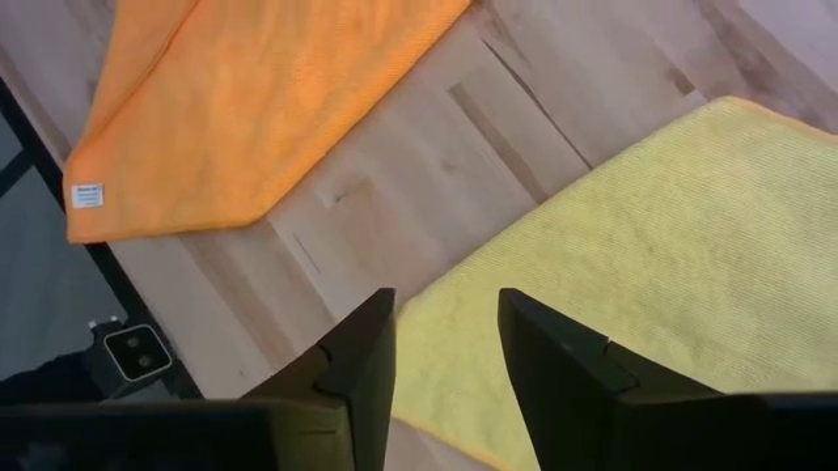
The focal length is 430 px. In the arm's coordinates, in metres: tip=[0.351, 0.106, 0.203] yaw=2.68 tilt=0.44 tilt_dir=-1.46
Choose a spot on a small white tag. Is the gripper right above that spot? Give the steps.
Small white tag: pixel (87, 196)
Where the gripper would land: (501, 260)
Gap right in the picture ~ -0.372 m
Gap up in the picture ~ 0.054 m
Picture right, in the arm's axes = (cos(yaw), sin(yaw)) = (cos(2.68), sin(2.68)) = (-0.895, 0.445)
Picture up, in the arm's axes = (-sin(yaw), cos(yaw)) = (-0.445, -0.895)
Move = gap right * picture right + gap up * picture up = -0.372 * (-0.895, 0.445) + 0.054 * (-0.445, -0.895) = (0.309, -0.214) m
Goal = tip + move = (0.351, 0.106) + (0.309, -0.214) = (0.660, -0.108) m
Length of the move = sqrt(0.309**2 + (-0.214)**2) = 0.376 m
Lined up (within 0.02 m)? 0.376 >= 0.02, so no
